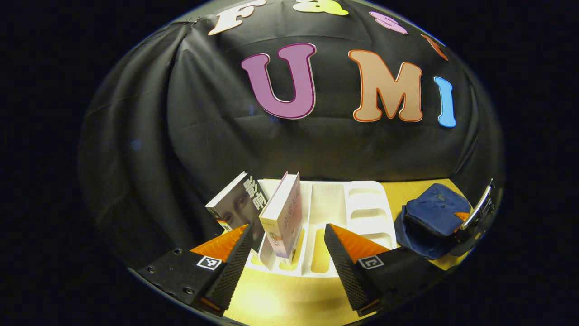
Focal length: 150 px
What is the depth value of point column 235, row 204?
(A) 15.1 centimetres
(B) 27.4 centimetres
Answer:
(B)
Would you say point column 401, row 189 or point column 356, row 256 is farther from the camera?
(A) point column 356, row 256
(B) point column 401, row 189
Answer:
(B)
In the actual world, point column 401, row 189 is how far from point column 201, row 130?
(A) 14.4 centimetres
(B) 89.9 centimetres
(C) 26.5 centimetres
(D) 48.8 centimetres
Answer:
(B)
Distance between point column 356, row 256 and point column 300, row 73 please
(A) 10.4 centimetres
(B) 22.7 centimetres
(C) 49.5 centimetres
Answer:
(C)
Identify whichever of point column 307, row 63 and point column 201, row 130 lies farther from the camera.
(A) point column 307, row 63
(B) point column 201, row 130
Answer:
(B)
